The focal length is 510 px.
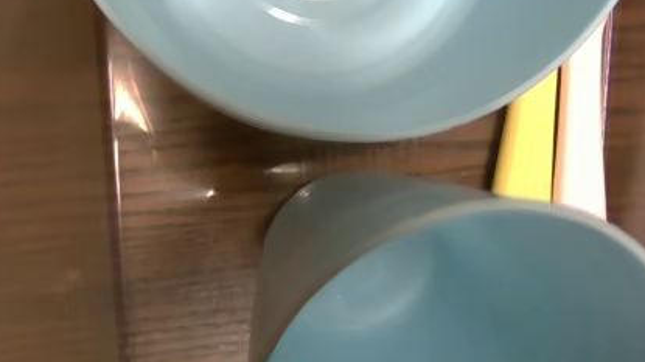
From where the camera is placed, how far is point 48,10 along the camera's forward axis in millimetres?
146

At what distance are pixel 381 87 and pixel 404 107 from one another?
0.075 feet

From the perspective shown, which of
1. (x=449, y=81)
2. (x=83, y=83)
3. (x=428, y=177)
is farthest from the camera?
(x=428, y=177)

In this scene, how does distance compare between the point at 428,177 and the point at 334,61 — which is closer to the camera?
the point at 334,61

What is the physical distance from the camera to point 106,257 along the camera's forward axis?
6.10 inches

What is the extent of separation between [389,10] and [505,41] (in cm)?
3.6

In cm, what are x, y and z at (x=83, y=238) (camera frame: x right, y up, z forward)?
(-7.7, -1.8, 15.3)

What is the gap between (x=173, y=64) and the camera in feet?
0.307

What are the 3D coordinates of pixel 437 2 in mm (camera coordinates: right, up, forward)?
(31, 49, 148)

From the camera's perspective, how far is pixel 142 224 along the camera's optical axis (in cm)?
15.6

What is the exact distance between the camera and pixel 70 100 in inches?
5.88

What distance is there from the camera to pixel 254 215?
16.2cm

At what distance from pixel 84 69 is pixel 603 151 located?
0.549 ft

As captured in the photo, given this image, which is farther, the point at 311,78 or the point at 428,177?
the point at 428,177

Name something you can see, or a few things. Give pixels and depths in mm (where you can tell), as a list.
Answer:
- yellow strip (527, 132): 167 mm
- teal bowl (341, 8): 145 mm
- held cup (465, 350)

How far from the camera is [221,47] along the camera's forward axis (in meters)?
0.135

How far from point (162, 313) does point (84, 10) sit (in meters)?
0.098

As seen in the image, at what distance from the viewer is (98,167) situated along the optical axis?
5.99 inches
